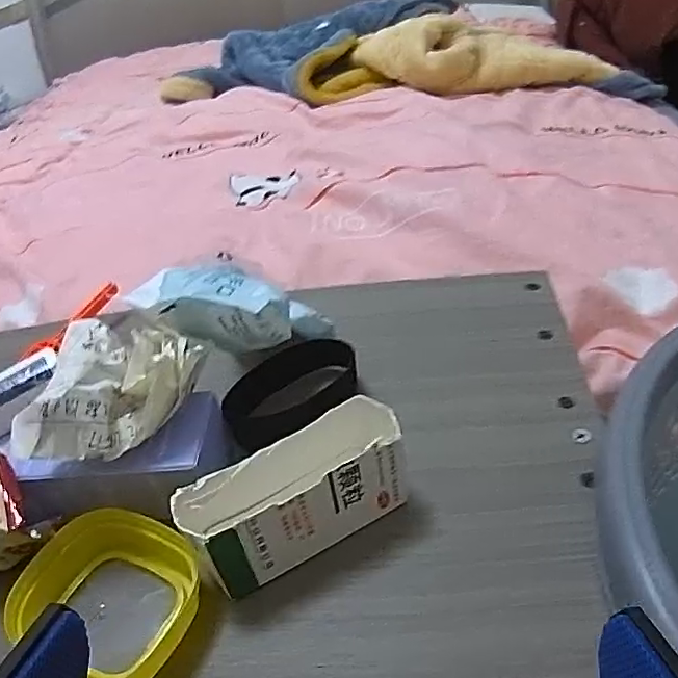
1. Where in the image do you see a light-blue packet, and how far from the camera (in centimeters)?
(224, 304), 24.9 cm
